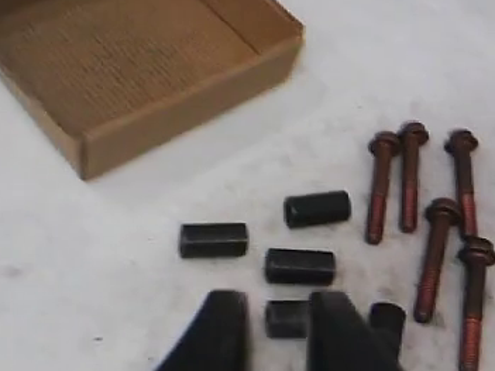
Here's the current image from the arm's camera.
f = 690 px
- Not the length, the width: how wide is the sleeves?
- 1.7 cm.
- Before I go further, how long is the sleeves?
- 3.5 cm.
- depth check: the sleeves vs the box, which is farther
- The box.
- i need the depth for the bolts
- 37.4 cm.
